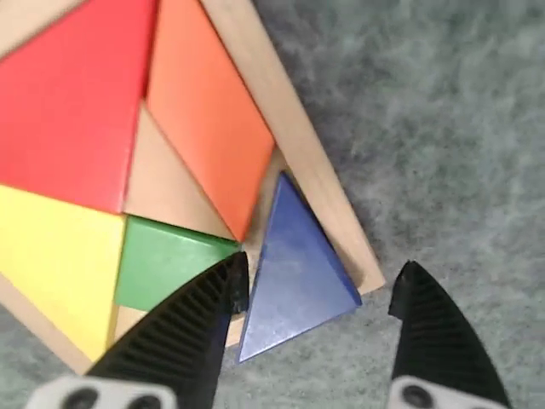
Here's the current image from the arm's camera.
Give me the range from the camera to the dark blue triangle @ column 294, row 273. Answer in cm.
13.1 centimetres

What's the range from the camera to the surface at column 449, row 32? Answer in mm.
104 millimetres

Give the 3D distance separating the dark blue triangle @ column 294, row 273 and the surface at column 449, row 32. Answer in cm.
8.4 centimetres

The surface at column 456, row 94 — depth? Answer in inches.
4.4 inches

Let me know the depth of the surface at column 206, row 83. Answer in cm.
10.7 centimetres

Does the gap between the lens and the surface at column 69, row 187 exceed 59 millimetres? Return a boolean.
true

